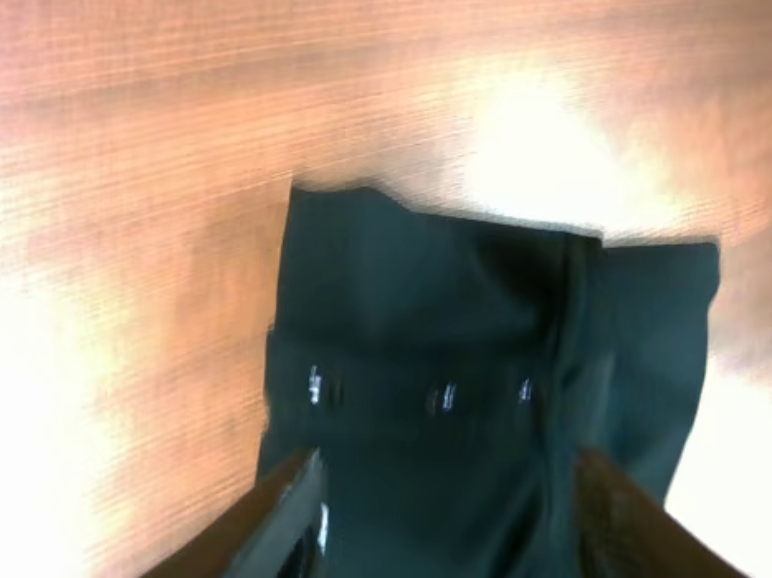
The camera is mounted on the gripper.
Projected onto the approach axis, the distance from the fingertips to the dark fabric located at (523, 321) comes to 16cm.
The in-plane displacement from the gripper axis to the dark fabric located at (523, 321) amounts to 4cm to the right and 6cm down.
